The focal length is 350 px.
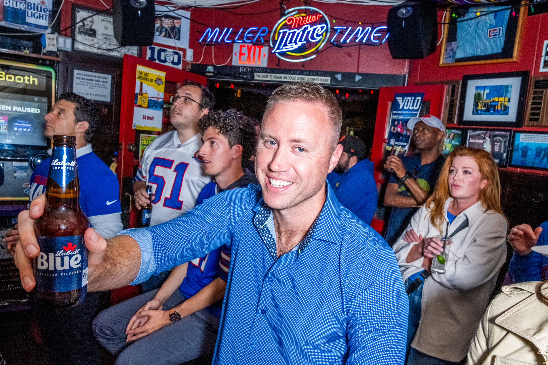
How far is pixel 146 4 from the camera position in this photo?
3.73m

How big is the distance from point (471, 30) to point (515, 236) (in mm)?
3056

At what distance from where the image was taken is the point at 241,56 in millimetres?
4988

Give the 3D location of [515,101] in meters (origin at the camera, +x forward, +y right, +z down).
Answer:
(3.57, 2.46, -0.82)

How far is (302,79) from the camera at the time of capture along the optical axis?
15.6 feet

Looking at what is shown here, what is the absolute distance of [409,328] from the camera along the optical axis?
202 centimetres

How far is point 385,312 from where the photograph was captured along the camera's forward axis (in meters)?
1.03

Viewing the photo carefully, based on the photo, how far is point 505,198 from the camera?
139 inches

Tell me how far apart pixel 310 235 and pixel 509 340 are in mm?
606

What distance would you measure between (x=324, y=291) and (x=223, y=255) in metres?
0.80

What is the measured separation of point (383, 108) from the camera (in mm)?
4492

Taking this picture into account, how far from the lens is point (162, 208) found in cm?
281

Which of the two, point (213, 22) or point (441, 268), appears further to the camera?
point (213, 22)

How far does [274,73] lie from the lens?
487 centimetres

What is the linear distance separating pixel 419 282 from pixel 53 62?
440 cm

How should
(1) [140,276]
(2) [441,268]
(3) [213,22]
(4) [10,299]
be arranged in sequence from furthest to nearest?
(3) [213,22] → (4) [10,299] → (2) [441,268] → (1) [140,276]

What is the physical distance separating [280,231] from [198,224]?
0.31 m

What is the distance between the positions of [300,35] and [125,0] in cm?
217

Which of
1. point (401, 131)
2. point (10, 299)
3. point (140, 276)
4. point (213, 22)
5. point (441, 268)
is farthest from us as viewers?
point (213, 22)

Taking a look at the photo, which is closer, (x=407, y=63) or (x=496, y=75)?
(x=496, y=75)

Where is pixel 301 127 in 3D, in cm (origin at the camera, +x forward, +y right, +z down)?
(119, 9, -19)

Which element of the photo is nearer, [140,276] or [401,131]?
[140,276]

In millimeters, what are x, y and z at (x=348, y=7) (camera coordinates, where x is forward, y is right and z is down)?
(4602, 985, -2307)
